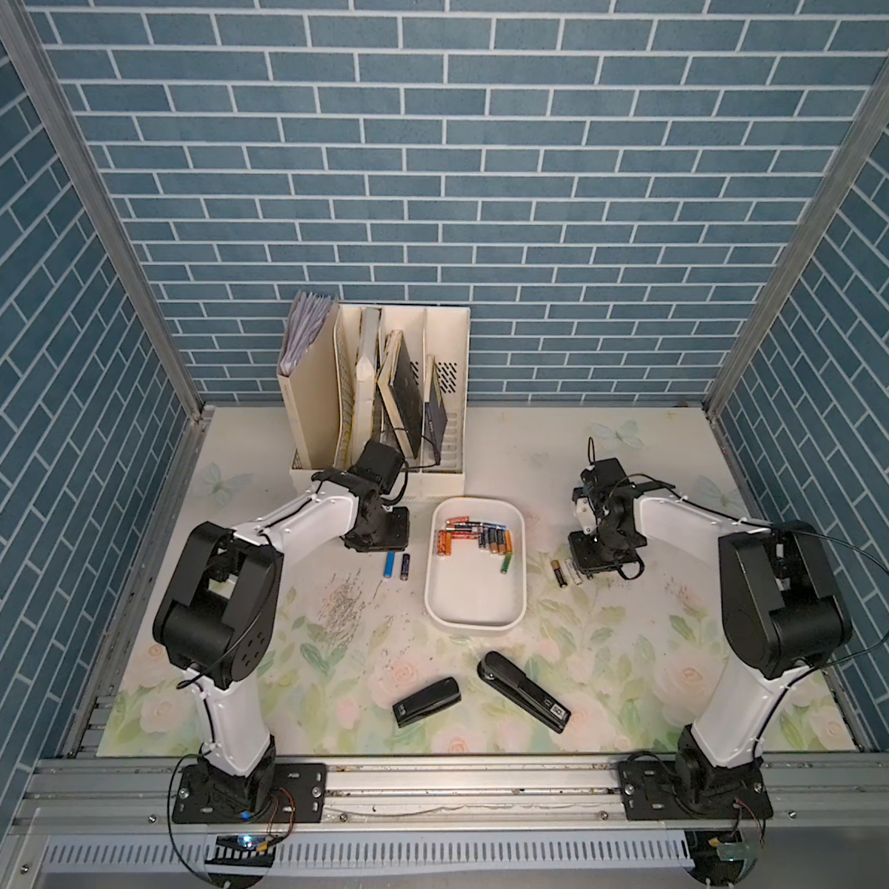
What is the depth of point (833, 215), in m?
0.907
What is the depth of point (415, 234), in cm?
95.7
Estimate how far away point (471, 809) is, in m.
0.743
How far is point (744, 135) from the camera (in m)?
0.841
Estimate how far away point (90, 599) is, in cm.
89.5
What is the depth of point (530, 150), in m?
0.848
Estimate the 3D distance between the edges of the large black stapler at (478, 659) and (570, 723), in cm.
15.8
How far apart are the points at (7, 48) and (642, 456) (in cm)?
122.3
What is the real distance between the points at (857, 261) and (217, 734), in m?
1.111
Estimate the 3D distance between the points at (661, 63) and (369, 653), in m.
0.972
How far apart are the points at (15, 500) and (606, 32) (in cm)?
101.4
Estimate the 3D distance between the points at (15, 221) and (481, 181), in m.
0.674
